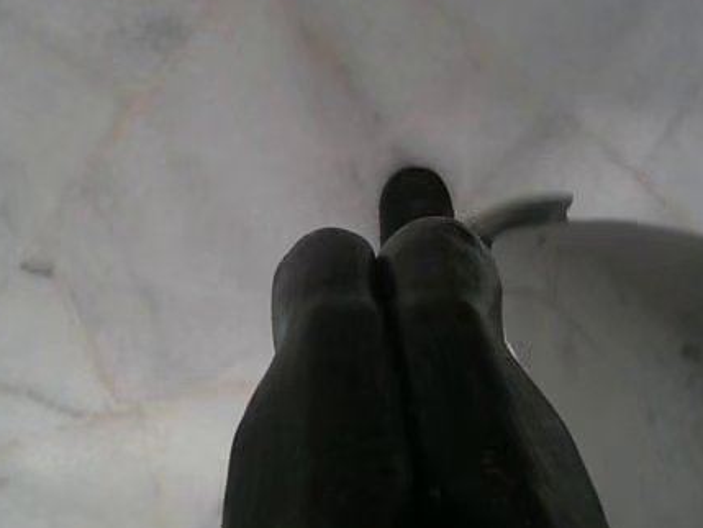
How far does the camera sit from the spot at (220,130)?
Depth: 60.7 cm.
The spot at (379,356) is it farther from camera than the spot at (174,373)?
Nope.
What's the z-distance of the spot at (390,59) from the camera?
The camera is 60.1 cm from the spot at (390,59).
